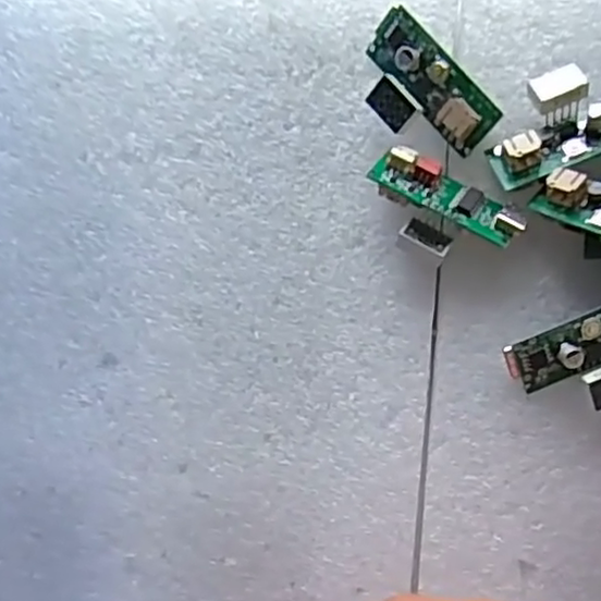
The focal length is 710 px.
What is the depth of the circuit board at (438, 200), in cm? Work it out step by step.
Edge pixels: (378, 160), (512, 238)
Physical span ~ 3.8 cm
Apparent span = sqrt((512 - 378)**2 + (238 - 160)**2) = 155 px
Depth = focal length * physical span / apparent span = 710 * 3.8 / 155 = 17.4 cm
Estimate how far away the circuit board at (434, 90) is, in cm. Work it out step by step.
Edge pixels: (379, 23), (484, 137)
Physical span ~ 3.8 cm
Apparent span = sqrt((484 - 379)**2 + (137 - 23)**2) = 155 px
Depth = focal length * physical span / apparent span = 710 * 3.8 / 155 = 17.4 cm
